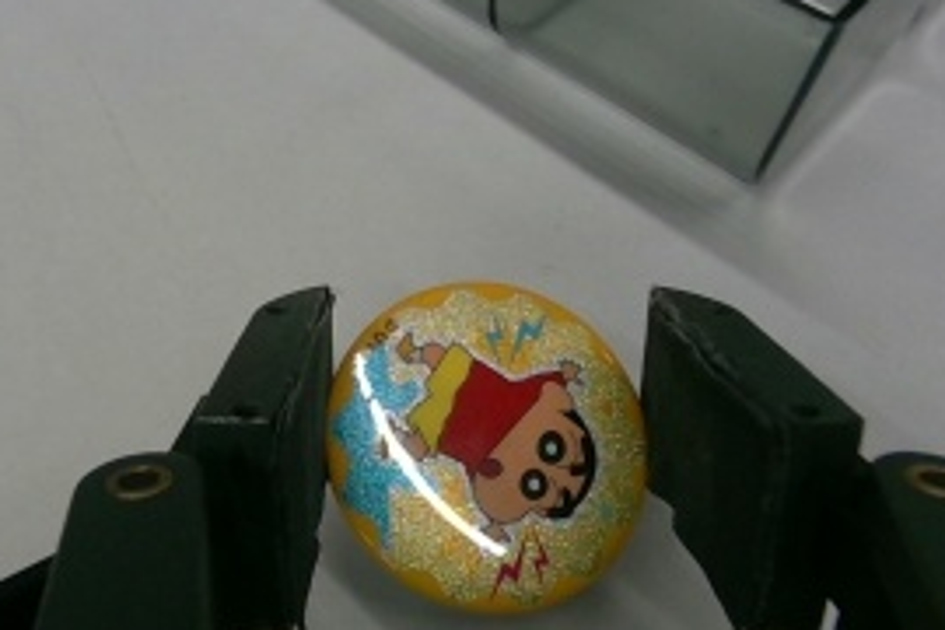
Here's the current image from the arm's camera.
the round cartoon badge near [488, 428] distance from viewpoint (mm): 86
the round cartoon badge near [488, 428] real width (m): 0.036
